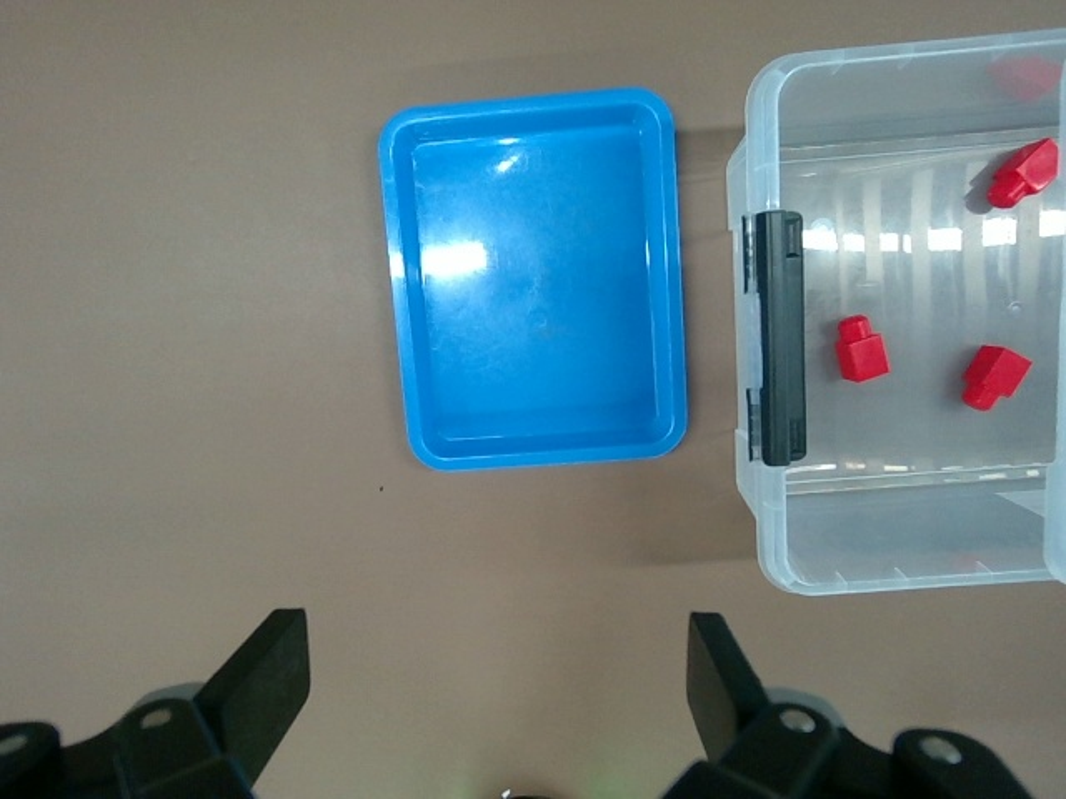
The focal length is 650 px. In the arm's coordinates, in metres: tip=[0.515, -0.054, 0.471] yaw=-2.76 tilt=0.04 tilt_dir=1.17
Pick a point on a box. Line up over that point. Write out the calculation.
Box: at (757, 500)
Going straight down, the gripper lands at: (541, 414)
Gap right in the picture ≈ 0.167 m
Gap up in the picture ≈ -0.050 m
Picture right, in the arm's axes = (cos(yaw), sin(yaw)) = (cos(-2.76), sin(-2.76)) = (-0.928, -0.372)
Picture up, in the arm's axes = (-sin(yaw), cos(yaw)) = (0.372, -0.928)
Move = gap right · picture right + gap up · picture up = 0.167 · (-0.928, -0.372) + (-0.050) · (0.372, -0.928) = (-0.174, -0.016) m
Target = tip + move = (0.515, -0.054) + (-0.174, -0.016) = (0.341, -0.070) m
Length of the move = √((-0.174)² + (-0.016)²) = 0.175 m
Lined up before moving (within 0.02 m)? 0.175 ≥ 0.02, so no
